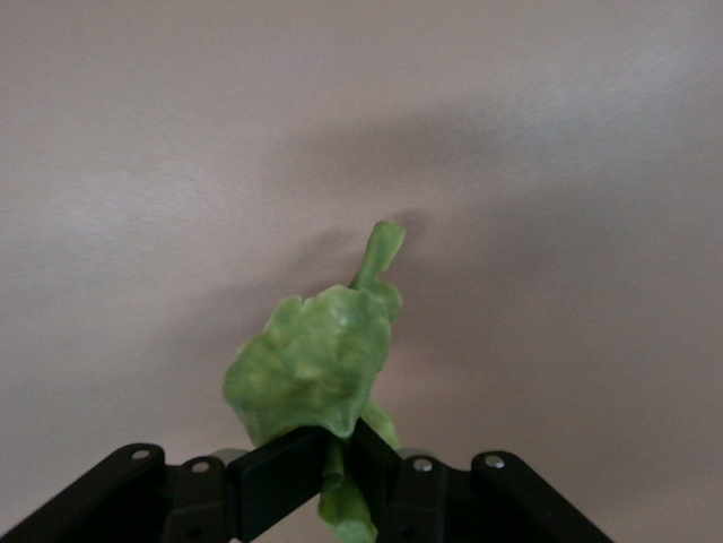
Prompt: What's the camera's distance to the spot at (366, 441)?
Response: About 13.1 cm from the camera.

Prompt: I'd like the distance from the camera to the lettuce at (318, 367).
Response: Somewhere near 14.1 cm.

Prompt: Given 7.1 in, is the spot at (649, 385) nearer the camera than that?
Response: nope

